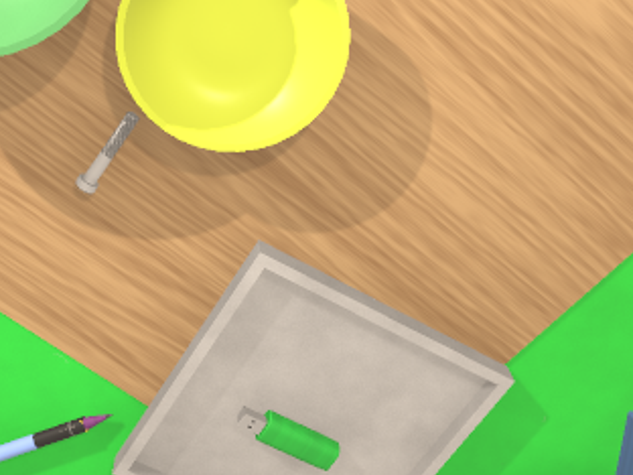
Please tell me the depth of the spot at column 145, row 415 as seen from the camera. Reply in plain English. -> The depth is 0.424 m.
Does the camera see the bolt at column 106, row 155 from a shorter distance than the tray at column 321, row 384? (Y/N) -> Y
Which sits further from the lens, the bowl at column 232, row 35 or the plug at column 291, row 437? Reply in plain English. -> Farther: the plug
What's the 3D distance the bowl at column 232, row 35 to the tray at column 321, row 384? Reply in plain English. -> Roughly 0.176 m.
